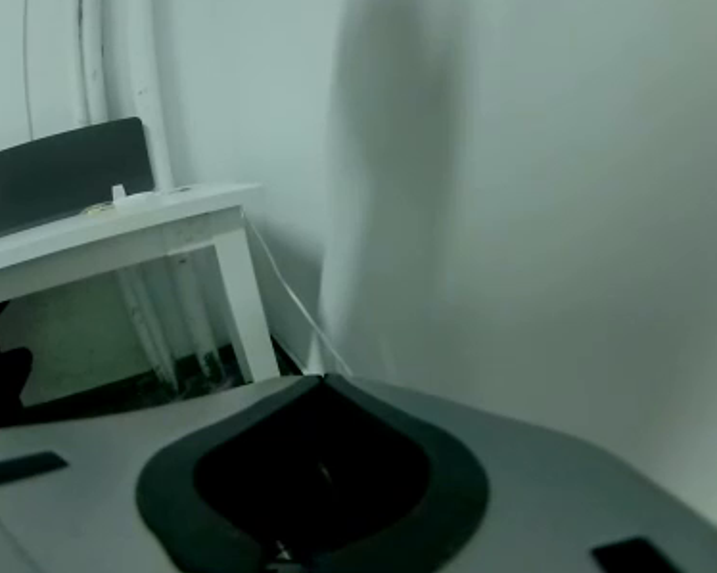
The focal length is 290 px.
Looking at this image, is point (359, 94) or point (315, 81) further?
point (315, 81)

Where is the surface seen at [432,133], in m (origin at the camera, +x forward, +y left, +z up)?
(0.272, -0.080, 0.157)

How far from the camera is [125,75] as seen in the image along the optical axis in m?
0.636

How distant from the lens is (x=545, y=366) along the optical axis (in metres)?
0.271

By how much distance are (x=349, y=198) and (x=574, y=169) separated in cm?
31.5

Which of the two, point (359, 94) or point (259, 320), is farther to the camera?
point (259, 320)

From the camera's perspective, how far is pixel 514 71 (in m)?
0.181

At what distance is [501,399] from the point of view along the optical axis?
1.093 feet

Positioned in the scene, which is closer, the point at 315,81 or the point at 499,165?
the point at 499,165

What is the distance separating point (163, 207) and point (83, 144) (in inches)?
25.94

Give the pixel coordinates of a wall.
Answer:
(639, 133)

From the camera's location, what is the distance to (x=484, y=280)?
0.297 metres

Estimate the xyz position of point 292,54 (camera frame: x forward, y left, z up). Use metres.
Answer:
(0.409, 0.114, 0.411)

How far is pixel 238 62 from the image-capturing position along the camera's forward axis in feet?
2.038

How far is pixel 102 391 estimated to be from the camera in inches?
35.36

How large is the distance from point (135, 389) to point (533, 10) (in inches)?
57.28

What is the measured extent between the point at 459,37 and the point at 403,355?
0.431m

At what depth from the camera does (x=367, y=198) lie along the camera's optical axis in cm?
40.4
